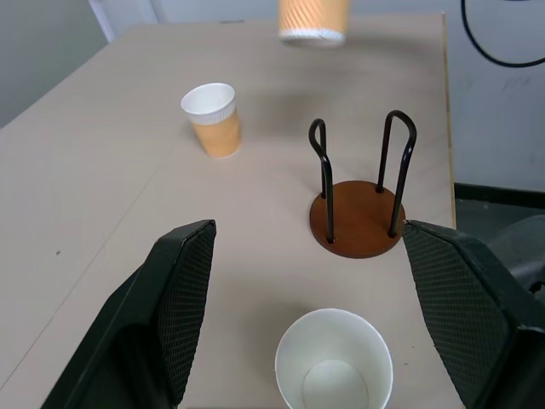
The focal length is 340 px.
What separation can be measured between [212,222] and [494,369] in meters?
0.078

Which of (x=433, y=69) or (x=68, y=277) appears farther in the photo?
(x=433, y=69)

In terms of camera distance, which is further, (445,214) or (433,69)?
(433,69)

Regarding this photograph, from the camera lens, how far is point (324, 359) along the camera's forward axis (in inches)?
11.06

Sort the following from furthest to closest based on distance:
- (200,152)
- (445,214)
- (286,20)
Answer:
(200,152) → (445,214) → (286,20)

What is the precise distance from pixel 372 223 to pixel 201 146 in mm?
283

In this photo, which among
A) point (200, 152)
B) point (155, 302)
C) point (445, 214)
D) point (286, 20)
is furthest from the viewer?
point (200, 152)

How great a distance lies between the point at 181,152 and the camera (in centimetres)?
51.2

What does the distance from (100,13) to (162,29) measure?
0.946 ft

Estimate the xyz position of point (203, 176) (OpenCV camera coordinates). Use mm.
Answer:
(-96, -40, 470)

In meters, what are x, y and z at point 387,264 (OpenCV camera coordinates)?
(0.116, 0.060, 0.341)

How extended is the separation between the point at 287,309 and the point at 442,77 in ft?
1.422

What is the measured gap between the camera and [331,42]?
27.4cm

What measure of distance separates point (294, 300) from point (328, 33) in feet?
0.793

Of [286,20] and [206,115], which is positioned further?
[206,115]

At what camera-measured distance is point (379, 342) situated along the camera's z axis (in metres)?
0.221

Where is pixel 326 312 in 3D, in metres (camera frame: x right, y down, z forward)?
(0.038, 0.075, 0.235)

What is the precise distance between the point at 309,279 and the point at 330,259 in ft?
0.106

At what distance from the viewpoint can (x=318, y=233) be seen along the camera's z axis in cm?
37.2

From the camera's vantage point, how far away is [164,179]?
481mm

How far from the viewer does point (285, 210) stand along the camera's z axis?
407 mm

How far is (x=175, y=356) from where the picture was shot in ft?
0.228

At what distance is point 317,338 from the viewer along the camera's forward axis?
25.6cm
